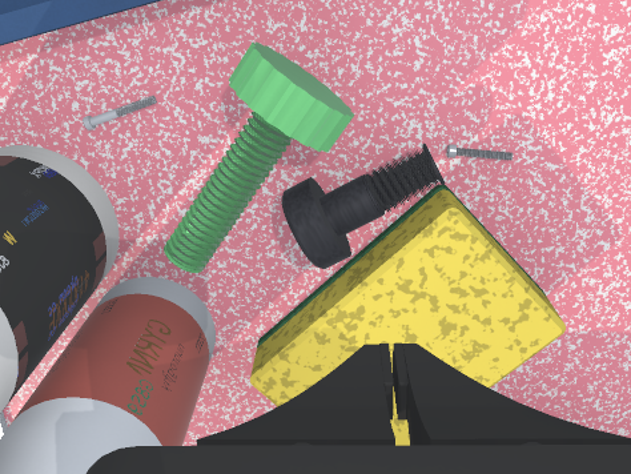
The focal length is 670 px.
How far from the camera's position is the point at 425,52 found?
0.741ft

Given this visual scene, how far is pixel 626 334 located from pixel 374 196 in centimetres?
12.2

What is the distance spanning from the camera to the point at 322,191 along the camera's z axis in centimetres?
24.2

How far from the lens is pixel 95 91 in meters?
0.234

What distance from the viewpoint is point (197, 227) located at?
22.2 centimetres

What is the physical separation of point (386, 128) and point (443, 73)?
26mm

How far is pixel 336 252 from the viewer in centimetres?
22.2

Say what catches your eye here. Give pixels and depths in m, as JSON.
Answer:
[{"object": "bolt", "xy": [257, 148], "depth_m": 0.213}, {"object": "sponge", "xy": [414, 300], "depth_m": 0.226}, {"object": "bottle", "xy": [85, 418], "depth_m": 0.177}]

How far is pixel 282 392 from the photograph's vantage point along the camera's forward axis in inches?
9.46

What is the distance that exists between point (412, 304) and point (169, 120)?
0.105 metres

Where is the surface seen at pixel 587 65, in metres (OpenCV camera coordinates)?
(0.091, -0.057, 0.226)

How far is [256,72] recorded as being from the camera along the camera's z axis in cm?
19.8

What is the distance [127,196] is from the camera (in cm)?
24.7

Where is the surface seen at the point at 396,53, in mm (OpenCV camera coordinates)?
(27, -61, 226)

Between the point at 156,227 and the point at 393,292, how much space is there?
91mm
